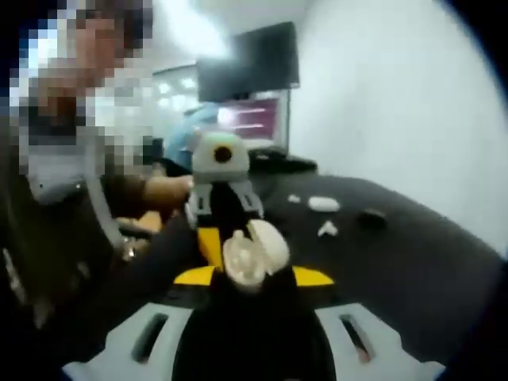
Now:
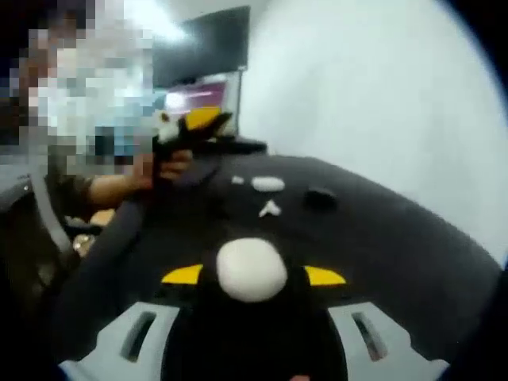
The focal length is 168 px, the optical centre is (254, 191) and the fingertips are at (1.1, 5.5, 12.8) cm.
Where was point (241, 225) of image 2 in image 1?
[296, 242]
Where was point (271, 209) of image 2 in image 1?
[328, 230]
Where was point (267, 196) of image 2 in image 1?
[324, 216]
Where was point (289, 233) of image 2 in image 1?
[340, 253]
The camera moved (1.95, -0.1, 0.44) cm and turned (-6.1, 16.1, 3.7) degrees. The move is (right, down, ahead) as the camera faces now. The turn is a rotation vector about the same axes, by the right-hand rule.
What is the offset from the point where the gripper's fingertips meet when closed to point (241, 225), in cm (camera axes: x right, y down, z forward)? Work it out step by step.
In image 1: (296, 242)
Lens distortion: too large to triangulate
Estimated depth ≈ 21.2 cm
Right of the camera = (x − centre x) × depth / focal length = (241 − 254) × 21.2 / 168 = -1.6 cm
Down from the camera = (y − centre y) × depth / focal length = (225 − 191) × 21.2 / 168 = 4.3 cm
Offset = (right, down, depth) − fingertips = (-1.6, 4.3, 21.2) − (1.1, 5.5, 12.8) = (-2.7, -1.2, 8.4) cm
Would closing now pinch that exact spot? no
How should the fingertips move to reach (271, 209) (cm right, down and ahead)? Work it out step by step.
In image 1: (328, 230)
Lens distortion: small
Without the rotation = (328, 230) rotated by (6.1, -16.1, -3.7) degrees = (277, 206)
Shift in x = 277 − 271 = 6 px, too small to triangulate
Estimated depth ≈ 24.2 cm
Right of the camera = (x − centre x) × depth / focal length = (271 − 254) × 24.2 / 168 = 2.4 cm
Down from the camera = (y − centre y) × depth / focal length = (209 − 191) × 24.2 / 168 = 2.6 cm
Offset = (right, down, depth) − fingertips = (2.4, 2.6, 24.2) − (1.1, 5.5, 12.8) = (1.3, -2.9, 11.4) cm
Would closing now pinch that exact spot? no
